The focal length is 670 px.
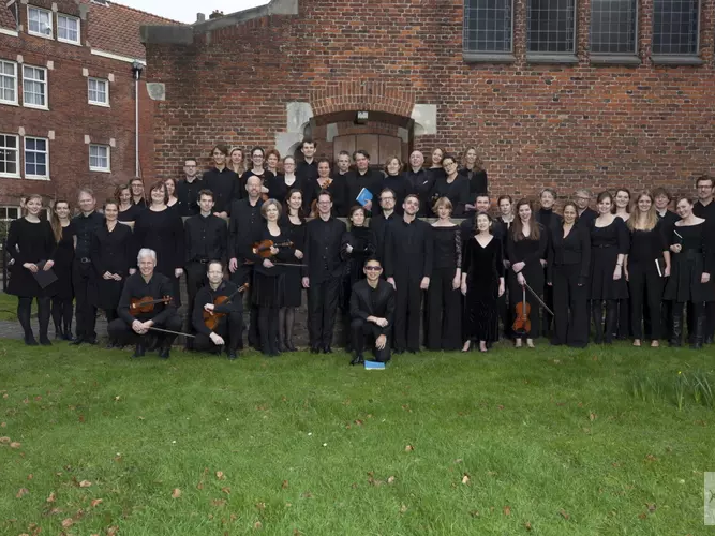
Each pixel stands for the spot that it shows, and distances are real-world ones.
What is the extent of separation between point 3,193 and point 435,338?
23.2 m

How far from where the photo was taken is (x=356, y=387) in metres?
6.29

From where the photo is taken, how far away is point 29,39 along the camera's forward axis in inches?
1051

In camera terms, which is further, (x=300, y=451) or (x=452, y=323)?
(x=452, y=323)

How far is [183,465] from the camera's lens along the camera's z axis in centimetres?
437

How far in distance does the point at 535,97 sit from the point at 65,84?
22966 millimetres

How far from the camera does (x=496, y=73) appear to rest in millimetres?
11219

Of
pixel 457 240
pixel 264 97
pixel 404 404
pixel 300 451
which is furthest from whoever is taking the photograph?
pixel 264 97

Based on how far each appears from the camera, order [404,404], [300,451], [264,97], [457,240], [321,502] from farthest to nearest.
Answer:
[264,97]
[457,240]
[404,404]
[300,451]
[321,502]

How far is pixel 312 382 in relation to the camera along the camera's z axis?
6514 millimetres

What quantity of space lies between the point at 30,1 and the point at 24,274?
23.1 metres

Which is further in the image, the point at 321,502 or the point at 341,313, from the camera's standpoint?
the point at 341,313

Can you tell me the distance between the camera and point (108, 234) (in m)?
8.22

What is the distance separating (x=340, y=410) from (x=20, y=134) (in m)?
25.4

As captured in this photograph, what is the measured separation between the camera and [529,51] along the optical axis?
11.4m

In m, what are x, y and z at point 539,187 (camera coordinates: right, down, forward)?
(3.10, -1.37, 11.30)

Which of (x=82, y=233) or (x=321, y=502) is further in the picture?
(x=82, y=233)

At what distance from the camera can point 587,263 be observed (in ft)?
26.5

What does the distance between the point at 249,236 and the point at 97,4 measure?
2735 centimetres

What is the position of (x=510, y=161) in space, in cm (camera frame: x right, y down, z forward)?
(260, -181, 1127)

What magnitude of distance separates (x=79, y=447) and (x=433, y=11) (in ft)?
29.4

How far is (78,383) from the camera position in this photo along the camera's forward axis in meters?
6.55

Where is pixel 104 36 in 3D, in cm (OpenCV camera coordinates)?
(-1119, -1023, 2972)
